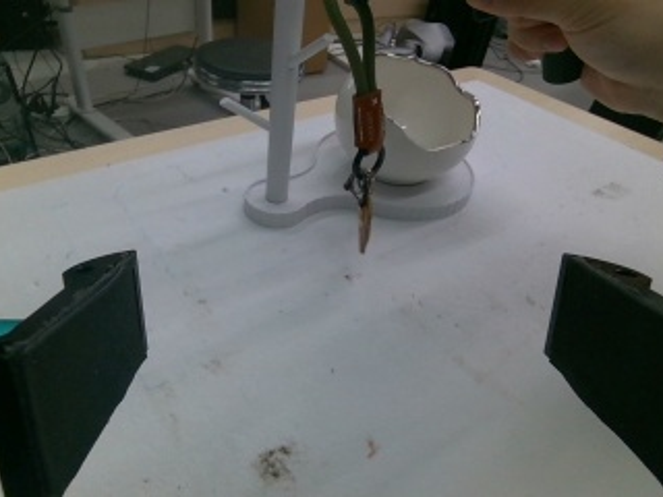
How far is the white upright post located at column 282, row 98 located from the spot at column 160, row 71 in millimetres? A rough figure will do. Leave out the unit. 2105
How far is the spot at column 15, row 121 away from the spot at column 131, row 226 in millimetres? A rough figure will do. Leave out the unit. 1429
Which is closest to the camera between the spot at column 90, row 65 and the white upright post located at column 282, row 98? white upright post located at column 282, row 98
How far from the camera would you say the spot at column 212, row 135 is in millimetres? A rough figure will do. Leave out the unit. 535
